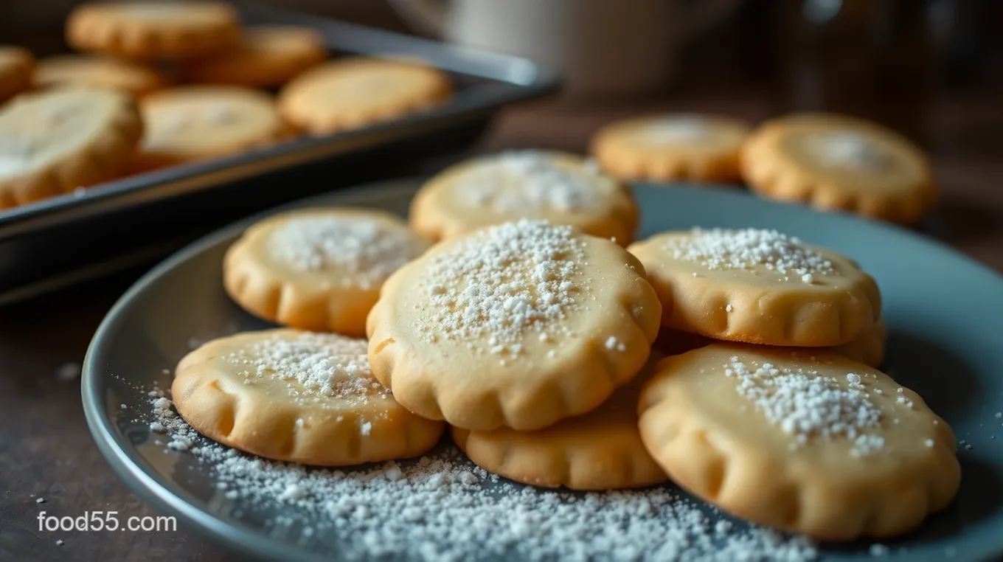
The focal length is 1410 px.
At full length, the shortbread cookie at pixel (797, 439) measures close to 6.2 cm.
